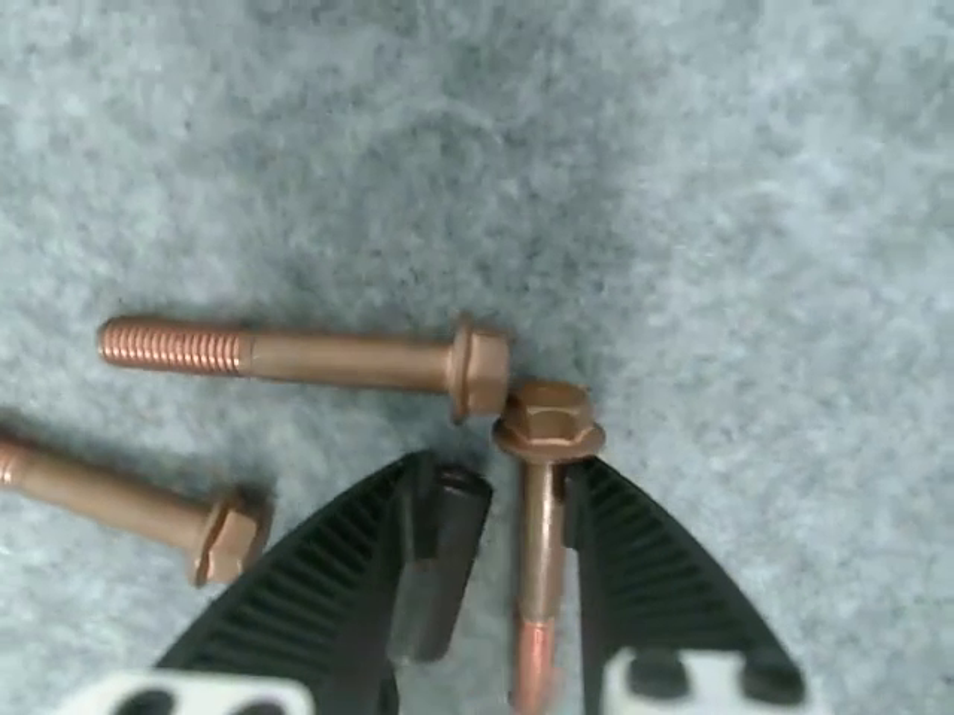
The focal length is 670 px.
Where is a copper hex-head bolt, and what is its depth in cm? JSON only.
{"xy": [468, 368], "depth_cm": 11.5}
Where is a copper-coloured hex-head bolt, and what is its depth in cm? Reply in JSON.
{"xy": [219, 535], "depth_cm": 12.6}
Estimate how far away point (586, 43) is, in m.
0.113
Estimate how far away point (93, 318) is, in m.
0.128
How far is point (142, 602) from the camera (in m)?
0.147
